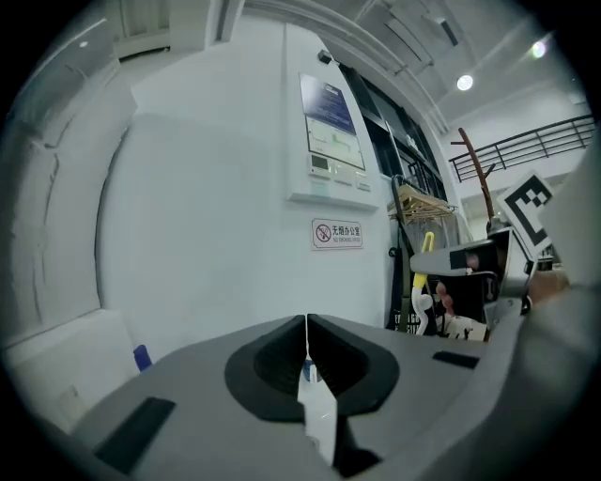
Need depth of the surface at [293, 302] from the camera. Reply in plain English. Estimated at 42.3 cm.
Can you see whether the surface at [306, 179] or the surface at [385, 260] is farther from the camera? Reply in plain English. The surface at [385, 260] is farther.
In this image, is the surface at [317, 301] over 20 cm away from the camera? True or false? true
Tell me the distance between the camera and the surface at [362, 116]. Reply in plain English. That's 120.1 cm.
